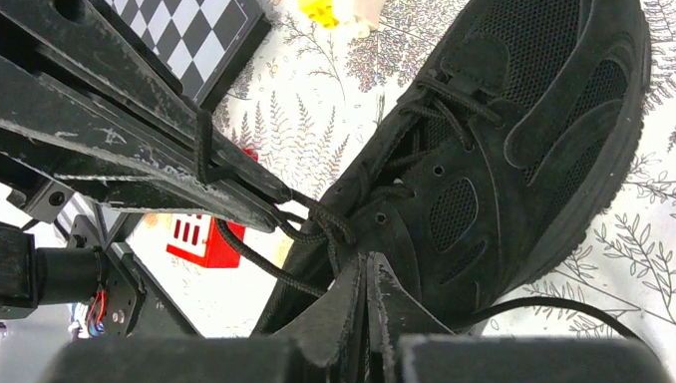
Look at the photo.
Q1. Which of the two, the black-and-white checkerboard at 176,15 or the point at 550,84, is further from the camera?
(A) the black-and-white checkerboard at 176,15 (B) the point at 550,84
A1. (A)

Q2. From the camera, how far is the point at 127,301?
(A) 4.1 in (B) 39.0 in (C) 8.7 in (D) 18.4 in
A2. (D)

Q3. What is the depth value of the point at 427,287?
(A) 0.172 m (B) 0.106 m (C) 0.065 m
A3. (A)

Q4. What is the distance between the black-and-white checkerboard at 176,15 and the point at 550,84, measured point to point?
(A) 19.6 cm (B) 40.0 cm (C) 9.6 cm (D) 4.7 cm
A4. (B)

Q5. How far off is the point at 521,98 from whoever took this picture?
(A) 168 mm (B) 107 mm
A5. (A)

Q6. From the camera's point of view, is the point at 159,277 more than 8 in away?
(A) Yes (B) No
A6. (A)

